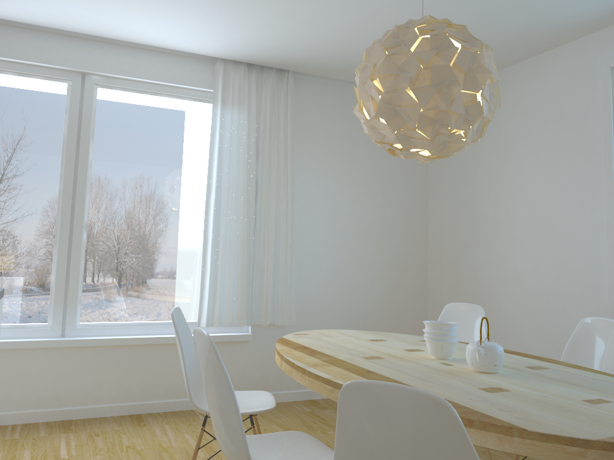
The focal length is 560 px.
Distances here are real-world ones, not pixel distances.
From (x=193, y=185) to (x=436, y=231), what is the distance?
2225mm

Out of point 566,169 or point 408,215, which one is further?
point 408,215

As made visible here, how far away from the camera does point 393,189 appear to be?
5.09 meters

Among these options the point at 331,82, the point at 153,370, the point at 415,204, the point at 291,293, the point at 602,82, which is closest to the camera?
the point at 602,82

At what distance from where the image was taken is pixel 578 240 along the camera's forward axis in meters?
3.73

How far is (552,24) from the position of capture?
3.55m

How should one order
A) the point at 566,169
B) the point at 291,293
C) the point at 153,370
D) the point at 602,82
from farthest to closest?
the point at 291,293 → the point at 153,370 → the point at 566,169 → the point at 602,82

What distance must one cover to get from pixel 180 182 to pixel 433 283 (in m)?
2.43

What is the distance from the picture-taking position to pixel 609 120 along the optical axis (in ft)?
11.4

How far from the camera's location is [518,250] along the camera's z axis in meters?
4.21

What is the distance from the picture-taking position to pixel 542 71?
4.04m

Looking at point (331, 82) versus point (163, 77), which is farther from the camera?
point (331, 82)

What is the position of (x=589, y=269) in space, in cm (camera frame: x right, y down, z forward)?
(183, 26, 365)

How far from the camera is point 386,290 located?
5020mm

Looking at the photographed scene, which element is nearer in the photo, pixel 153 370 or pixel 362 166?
pixel 153 370

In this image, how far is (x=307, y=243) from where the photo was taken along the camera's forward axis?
4714 mm

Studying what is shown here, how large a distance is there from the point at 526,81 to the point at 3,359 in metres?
4.20

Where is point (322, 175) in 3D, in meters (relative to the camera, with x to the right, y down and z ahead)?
(0.13, -0.47, 4.79)

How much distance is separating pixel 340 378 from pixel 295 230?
270cm

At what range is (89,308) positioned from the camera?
4.08 meters

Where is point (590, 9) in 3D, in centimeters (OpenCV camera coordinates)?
(172, -134, 331)

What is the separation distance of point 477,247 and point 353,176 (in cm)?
121

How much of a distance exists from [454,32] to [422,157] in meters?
0.53
